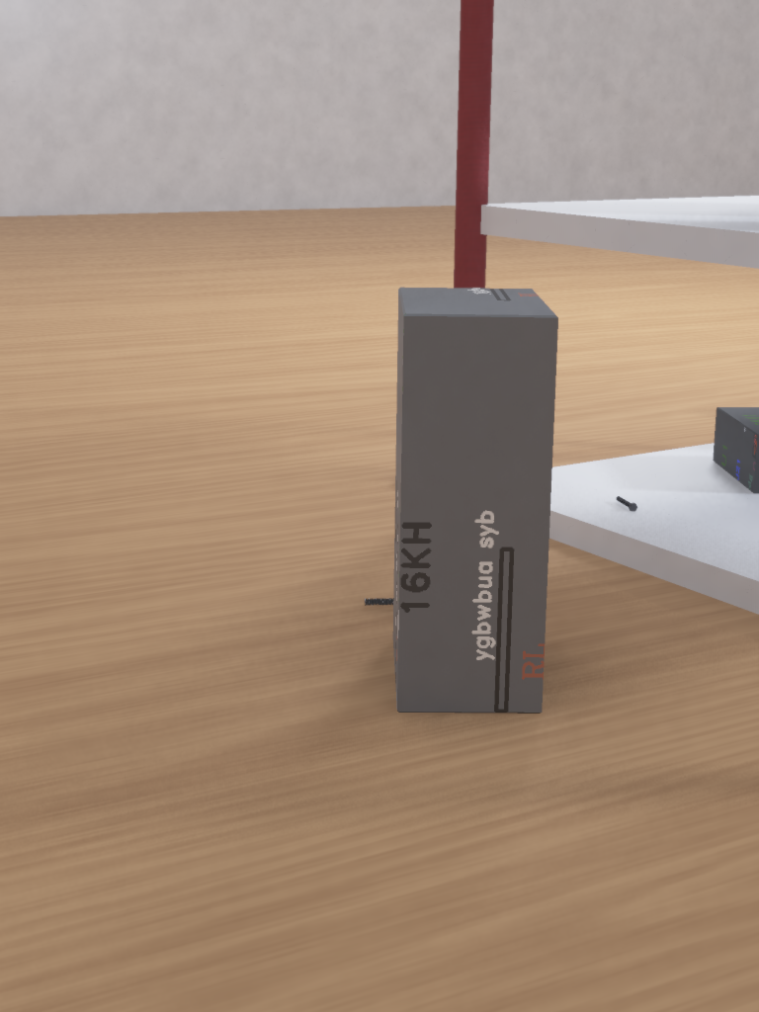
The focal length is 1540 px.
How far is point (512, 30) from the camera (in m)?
3.887
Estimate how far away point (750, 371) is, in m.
1.502
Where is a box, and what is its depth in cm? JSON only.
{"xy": [472, 498], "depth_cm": 62.4}
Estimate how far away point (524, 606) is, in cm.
63.5
